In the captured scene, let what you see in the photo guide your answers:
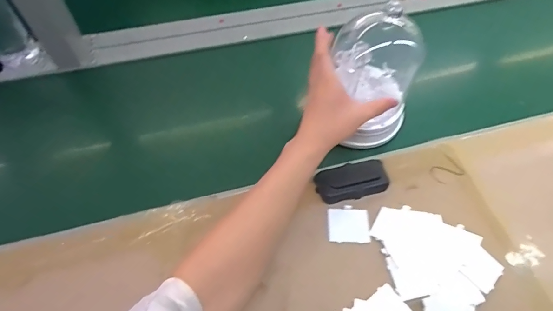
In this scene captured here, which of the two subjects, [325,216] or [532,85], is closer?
[325,216]

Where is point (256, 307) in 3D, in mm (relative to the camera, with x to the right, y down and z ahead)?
(-24, 181, 406)

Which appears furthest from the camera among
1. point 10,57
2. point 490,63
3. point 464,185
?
point 490,63

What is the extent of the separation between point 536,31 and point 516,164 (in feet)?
2.844

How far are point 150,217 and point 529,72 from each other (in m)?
1.431

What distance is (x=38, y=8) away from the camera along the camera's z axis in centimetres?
55.2

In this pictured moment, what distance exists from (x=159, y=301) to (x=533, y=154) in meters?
0.625

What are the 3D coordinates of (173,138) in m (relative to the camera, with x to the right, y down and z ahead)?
(-0.284, -0.045, 0.940)

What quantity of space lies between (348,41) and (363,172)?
187 mm

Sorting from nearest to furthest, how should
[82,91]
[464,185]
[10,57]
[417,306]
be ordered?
[417,306]
[464,185]
[10,57]
[82,91]

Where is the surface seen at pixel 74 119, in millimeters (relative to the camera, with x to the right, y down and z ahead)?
(-442, -79, 741)

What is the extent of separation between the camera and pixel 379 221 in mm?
485

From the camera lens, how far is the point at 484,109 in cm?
138.1

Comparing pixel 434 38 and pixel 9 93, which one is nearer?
pixel 9 93

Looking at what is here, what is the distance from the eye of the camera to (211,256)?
0.384 metres

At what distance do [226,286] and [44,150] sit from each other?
63.3 cm

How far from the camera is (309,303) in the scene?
42.0 centimetres

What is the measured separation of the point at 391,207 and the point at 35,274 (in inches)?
18.90

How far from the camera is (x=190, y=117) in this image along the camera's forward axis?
0.903m

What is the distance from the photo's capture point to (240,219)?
40.3 centimetres

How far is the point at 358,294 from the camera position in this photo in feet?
1.431

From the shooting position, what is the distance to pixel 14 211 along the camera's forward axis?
0.946 meters

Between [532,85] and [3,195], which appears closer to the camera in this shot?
[3,195]
